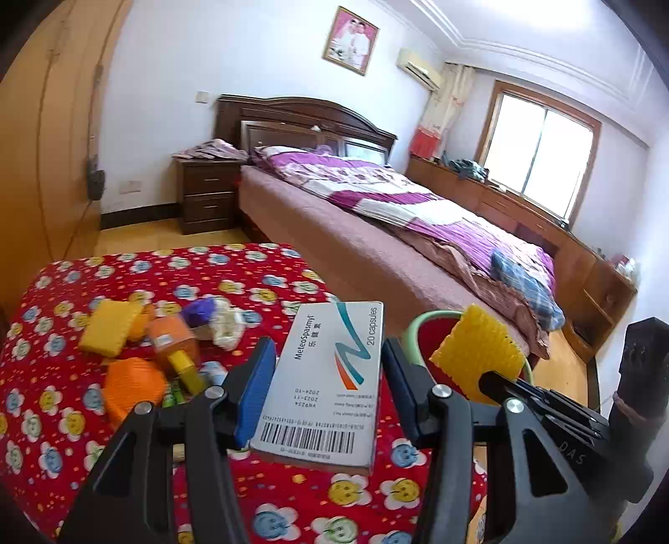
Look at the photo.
[request] What is the Euclidean distance between the point at 289,58 and the medicine box at 324,387?
[reply] 7.9 feet
[request] What is the depth value of the medicine box at 324,387?
[reply] 0.3 feet
[request] What is the depth value of the point at 442,126?
[reply] 9.3 feet
[request] How far does the point at 289,58 lie from the point of view of this shot?
[reply] 5.1 feet
[request] How big is the depth gap between the point at 167,237 and the point at 328,365?
[reply] 4.6 feet
[request] Judging from the image, how far is the point at 185,83 from the point at 430,74?
[reply] 9.6 feet
